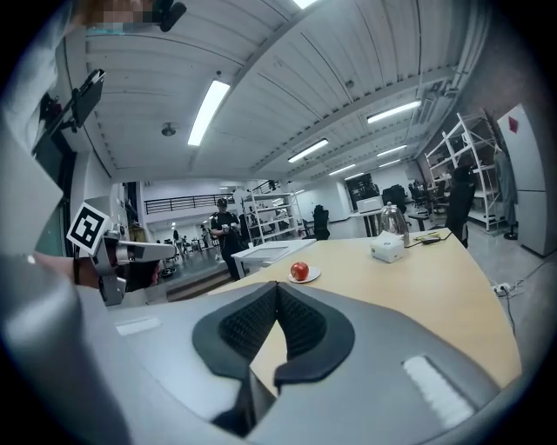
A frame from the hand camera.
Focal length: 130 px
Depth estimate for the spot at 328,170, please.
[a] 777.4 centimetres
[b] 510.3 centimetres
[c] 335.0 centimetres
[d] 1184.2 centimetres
b
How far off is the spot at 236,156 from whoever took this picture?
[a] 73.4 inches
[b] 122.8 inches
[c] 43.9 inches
b
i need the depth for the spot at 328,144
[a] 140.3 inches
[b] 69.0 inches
a
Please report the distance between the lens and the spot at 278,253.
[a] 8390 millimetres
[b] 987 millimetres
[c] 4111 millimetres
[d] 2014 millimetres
b
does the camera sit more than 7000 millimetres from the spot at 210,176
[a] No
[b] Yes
a
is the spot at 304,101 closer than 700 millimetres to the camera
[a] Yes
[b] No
b
